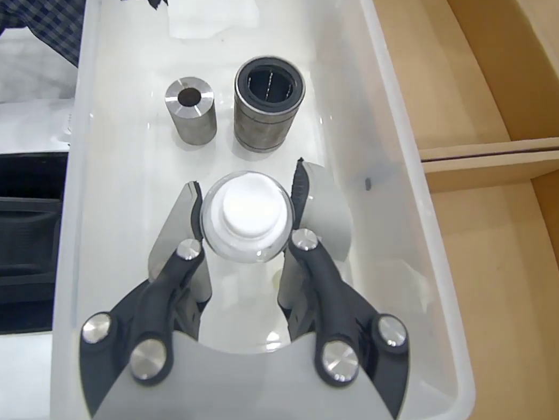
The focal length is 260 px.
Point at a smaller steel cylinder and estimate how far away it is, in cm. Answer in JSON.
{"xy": [190, 110], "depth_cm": 19.7}
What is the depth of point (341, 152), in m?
0.229
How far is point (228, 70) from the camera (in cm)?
26.8
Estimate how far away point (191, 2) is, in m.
0.199
